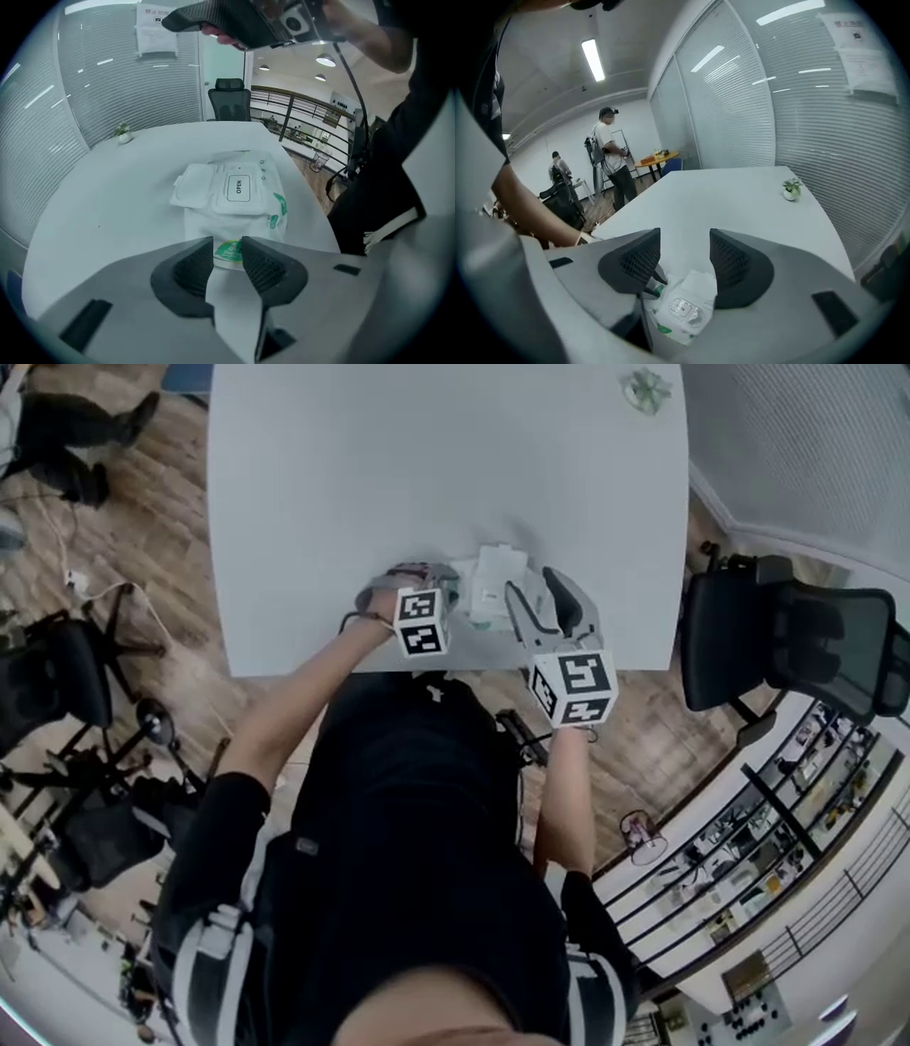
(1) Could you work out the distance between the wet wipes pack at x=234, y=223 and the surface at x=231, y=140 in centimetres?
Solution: 28.1
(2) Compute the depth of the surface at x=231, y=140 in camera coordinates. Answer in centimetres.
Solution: 33.0
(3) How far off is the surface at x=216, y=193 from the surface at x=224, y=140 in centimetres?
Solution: 24.5
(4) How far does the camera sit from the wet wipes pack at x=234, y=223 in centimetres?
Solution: 11.3
